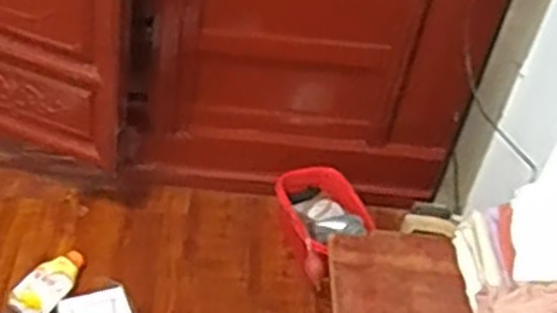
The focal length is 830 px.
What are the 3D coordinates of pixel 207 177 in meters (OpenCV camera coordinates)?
(-0.170, 0.048, 1.946)

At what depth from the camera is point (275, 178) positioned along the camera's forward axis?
1.93 metres

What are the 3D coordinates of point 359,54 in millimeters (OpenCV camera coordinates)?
(172, -220, 1825)

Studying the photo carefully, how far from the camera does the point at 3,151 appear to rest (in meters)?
1.88

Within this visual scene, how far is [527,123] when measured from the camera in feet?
5.25

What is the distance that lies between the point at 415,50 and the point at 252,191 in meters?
0.49

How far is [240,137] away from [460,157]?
1.608ft

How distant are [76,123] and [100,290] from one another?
1.212 feet

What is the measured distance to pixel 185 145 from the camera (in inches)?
75.52

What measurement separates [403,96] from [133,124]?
1.976 ft

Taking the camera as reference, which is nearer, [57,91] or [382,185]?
[57,91]

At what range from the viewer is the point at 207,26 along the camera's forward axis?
177.6 centimetres

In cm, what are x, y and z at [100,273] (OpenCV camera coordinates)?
(-38.4, 25.3, 175.2)

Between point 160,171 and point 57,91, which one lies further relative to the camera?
point 160,171

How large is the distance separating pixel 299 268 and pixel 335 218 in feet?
0.46

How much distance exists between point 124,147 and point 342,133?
1.640 ft

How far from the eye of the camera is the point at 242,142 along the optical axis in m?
1.93

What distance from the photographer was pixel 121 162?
188.7 cm

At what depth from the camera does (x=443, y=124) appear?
1807mm

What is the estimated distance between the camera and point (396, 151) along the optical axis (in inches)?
73.86
